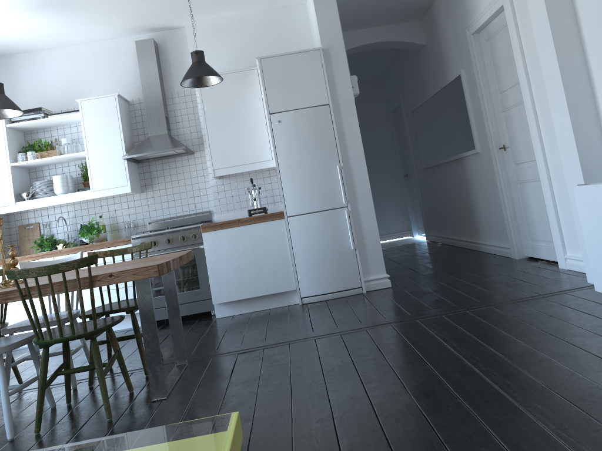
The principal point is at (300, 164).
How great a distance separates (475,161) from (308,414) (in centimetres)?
433

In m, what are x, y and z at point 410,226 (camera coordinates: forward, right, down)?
(9.49, 2.01, 1.15)

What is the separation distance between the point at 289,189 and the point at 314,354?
1.98 meters

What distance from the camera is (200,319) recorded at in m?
4.94

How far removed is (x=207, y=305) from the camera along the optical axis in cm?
493

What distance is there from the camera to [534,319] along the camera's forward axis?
305 centimetres

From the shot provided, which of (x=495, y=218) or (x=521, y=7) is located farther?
(x=495, y=218)

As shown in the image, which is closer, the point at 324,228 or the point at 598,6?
the point at 598,6

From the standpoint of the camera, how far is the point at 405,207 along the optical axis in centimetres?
973

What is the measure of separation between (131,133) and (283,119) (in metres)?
1.85

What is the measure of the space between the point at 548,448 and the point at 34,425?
7.66ft

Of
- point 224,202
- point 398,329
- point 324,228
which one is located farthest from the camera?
point 224,202

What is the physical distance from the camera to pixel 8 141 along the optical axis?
17.4ft

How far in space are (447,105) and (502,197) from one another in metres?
1.62

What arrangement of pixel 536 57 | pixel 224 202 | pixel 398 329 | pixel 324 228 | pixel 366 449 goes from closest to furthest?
pixel 366 449 → pixel 398 329 → pixel 536 57 → pixel 324 228 → pixel 224 202

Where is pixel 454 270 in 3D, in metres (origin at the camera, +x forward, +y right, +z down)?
(5.20, 1.54, 1.07)

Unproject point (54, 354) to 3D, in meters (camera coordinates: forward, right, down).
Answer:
(3.44, -1.64, 1.27)

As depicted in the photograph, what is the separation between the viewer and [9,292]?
264 centimetres

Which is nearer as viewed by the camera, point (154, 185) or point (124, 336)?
point (124, 336)

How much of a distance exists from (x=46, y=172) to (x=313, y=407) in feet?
14.8

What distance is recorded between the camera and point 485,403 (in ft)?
6.67

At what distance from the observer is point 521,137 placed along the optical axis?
191 inches

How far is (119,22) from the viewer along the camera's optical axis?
540 cm
